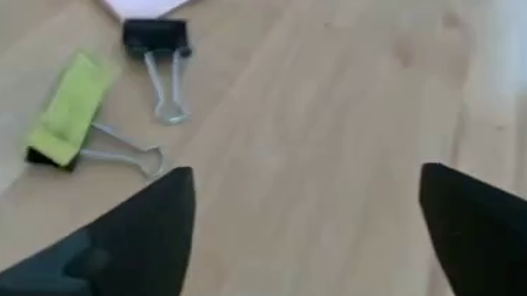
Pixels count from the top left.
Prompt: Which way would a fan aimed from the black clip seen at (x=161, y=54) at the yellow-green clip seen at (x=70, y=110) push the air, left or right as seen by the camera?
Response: left

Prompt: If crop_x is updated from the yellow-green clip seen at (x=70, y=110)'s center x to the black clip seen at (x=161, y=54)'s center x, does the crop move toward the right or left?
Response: right

